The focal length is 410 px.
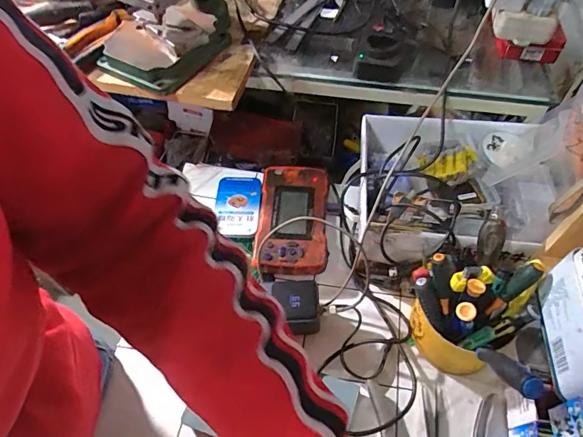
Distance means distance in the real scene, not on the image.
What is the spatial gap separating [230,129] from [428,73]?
14.77 inches

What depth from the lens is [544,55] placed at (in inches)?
22.26

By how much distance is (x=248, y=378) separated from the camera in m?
0.276

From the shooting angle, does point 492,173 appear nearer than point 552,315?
No

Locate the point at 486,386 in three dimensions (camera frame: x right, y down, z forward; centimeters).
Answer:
(22.4, 19.4, 45.9)

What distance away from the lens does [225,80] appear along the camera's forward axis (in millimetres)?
538

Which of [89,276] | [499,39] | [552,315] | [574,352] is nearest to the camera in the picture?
[89,276]

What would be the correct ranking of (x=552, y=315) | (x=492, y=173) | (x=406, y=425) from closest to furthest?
(x=552, y=315) < (x=406, y=425) < (x=492, y=173)

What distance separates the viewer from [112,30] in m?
0.593

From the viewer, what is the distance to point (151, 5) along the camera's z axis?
1.574 ft

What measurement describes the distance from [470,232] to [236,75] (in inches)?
13.98

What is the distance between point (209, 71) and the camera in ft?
1.780

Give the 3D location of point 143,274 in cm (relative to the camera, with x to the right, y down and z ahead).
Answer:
(-9.2, 3.5, 26.9)

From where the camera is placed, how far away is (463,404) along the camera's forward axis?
0.457 metres

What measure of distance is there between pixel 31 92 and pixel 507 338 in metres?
0.446

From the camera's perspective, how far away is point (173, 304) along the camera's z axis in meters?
0.275

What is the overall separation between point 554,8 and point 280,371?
0.604 m

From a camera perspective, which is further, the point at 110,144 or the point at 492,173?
the point at 492,173

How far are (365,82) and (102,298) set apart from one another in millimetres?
432

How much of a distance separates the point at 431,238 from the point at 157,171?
31.3 cm

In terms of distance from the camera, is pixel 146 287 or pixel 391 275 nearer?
pixel 146 287

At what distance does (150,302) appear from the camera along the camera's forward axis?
0.898ft

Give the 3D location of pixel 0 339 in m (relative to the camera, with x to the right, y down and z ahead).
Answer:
(-0.123, 0.052, 0.188)
